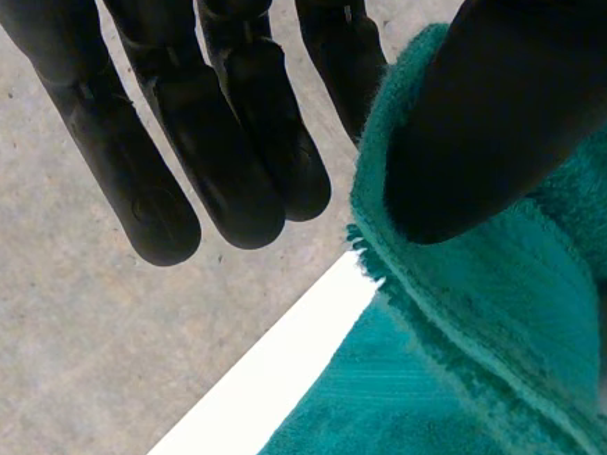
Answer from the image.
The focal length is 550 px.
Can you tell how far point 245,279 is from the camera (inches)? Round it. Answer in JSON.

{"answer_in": 25}

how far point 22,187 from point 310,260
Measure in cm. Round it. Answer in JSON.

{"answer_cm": 32}

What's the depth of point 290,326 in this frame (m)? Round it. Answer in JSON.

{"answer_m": 0.58}

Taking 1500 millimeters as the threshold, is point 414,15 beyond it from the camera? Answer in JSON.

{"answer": false}

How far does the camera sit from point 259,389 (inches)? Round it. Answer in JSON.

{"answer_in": 20}

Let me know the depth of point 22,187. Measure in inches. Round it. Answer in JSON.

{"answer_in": 23}

